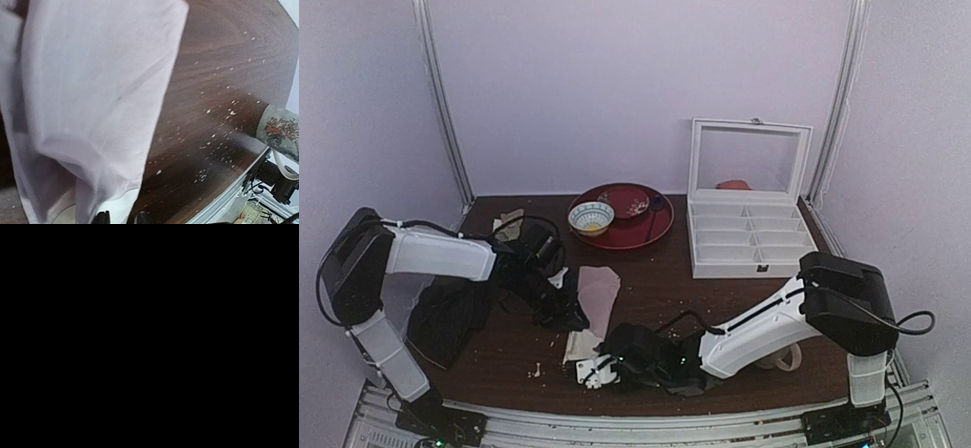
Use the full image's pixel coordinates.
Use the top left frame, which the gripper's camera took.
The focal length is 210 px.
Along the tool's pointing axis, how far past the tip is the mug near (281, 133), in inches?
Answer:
7.3 inches more.
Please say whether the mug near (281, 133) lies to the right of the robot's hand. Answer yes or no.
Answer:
Yes.
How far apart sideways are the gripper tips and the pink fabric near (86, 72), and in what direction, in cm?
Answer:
It's 1.8 centimetres to the left.
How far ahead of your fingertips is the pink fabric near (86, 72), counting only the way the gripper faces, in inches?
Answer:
1.1 inches in the pointing direction.
